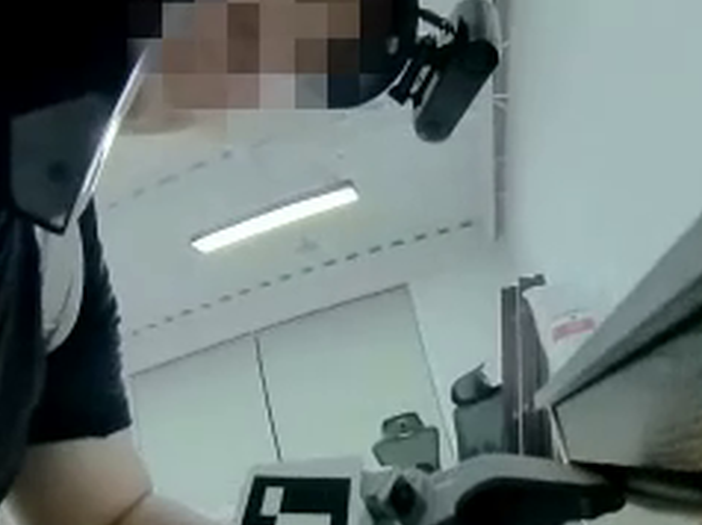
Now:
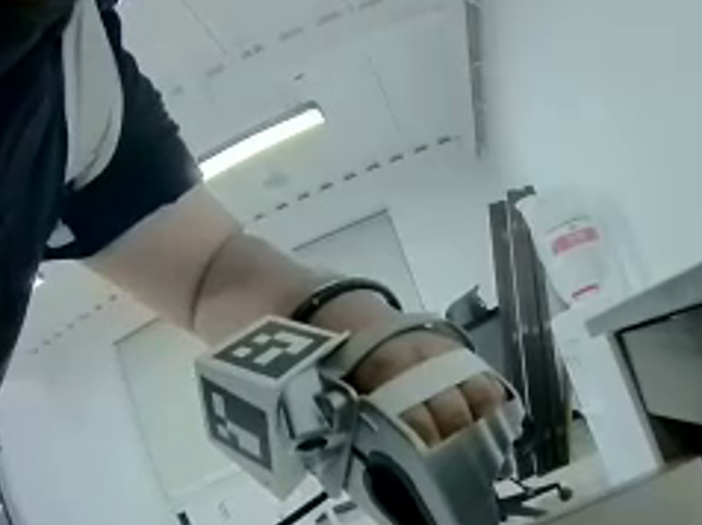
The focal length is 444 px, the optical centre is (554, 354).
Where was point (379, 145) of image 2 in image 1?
[405, 224]
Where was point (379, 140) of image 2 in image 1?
[405, 219]
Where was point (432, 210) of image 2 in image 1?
[449, 288]
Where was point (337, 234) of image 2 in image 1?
[360, 301]
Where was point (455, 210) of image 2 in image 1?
[470, 290]
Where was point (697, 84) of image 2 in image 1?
[679, 205]
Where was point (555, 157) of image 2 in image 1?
[562, 248]
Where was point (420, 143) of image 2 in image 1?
[443, 225]
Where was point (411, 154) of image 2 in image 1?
[434, 235]
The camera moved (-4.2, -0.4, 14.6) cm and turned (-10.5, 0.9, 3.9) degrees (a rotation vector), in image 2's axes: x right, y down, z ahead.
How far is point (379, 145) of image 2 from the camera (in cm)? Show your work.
Same point in image 1: (405, 224)
Lens distortion: too large to triangulate
Depth by eye ≈ 356.6 cm
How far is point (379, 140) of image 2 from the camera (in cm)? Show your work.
Same point in image 1: (405, 219)
Lens distortion: too large to triangulate
Depth by eye ≈ 346.7 cm
